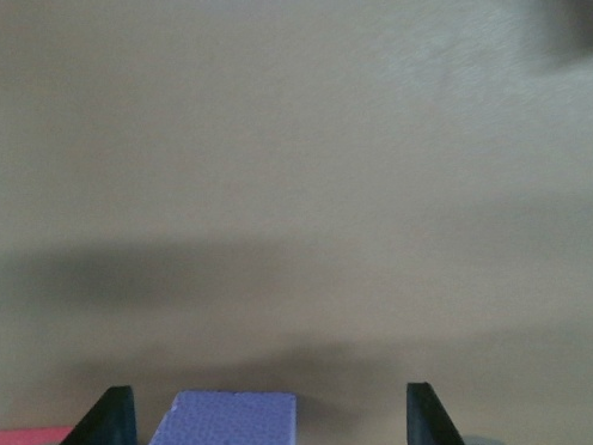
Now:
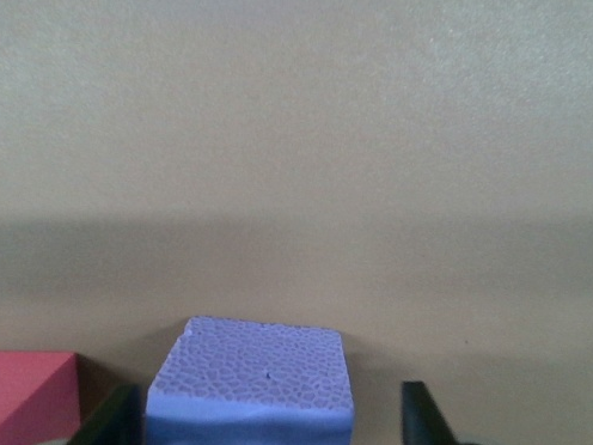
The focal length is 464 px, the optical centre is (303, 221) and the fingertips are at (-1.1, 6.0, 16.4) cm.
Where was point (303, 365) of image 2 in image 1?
[256, 430]
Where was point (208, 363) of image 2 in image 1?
[185, 435]
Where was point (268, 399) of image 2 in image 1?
out of view
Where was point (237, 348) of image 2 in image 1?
[209, 419]
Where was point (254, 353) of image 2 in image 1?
[221, 422]
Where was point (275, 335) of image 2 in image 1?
[242, 403]
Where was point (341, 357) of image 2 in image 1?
[289, 419]
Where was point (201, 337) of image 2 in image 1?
[183, 411]
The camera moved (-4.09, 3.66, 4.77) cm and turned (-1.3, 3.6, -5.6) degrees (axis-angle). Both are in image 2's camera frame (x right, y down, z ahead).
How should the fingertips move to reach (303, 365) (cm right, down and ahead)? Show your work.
In image 1: (256, 430)
Lens distortion: small
With the camera's turn undone = (256, 430) rotated by (1.3, -3.6, 5.6) degrees = (207, 412)
Disparity in x = 207 - 303 = -96 px
Pixels from centre = 207 - 303 = -96 px
Depth = (focal length · move right - pixels from centre · move ahead) / disparity = (464 · (-4.09) - (-96) · 4.77) / (-96) = (-1897.76 - (-457.92)) / (-96) = -1439.84 / (-96) = 15.0 cm
Right of the camera = (x - centre x) · depth / focal length = (303 - 303) · 15.0 / 464 = 0.0 cm
Down from the camera = (y - centre y) · depth / focal length = (365 - 221) · 15.0 / 464 = 4.7 cm
From the fingertips = (right, down, depth) - fingertips = (0.0, 4.7, 15.0) - (-1.1, 6.0, 16.4) = (1.1, -1.3, -1.4) cm
Would closing now pinch that exact spot? maybe
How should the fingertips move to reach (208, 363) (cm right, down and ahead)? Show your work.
In image 1: (185, 435)
Lens distortion: small
With the camera's turn undone = (185, 435) rotated by (1.3, -3.6, 5.6) degrees = (135, 412)
Disparity in x = 135 - 208 = -73 px
Pixels from centre = 135 - 303 = -168 px
Depth = (focal length · move right - pixels from centre · move ahead) / disparity = (464 · (-4.09) - (-168) · 4.77) / (-73) = (-1897.76 - (-801.36)) / (-73) = -1096.4 / (-73) = 15.0 cm
Right of the camera = (x - centre x) · depth / focal length = (208 - 303) · 15.0 / 464 = -3.1 cm
Down from the camera = (y - centre y) · depth / focal length = (363 - 221) · 15.0 / 464 = 4.6 cm
From the fingertips = (right, down, depth) - fingertips = (-3.1, 4.6, 15.0) - (-1.1, 6.0, 16.4) = (-2.0, -1.4, -1.4) cm
Would closing now pinch that exact spot? maybe
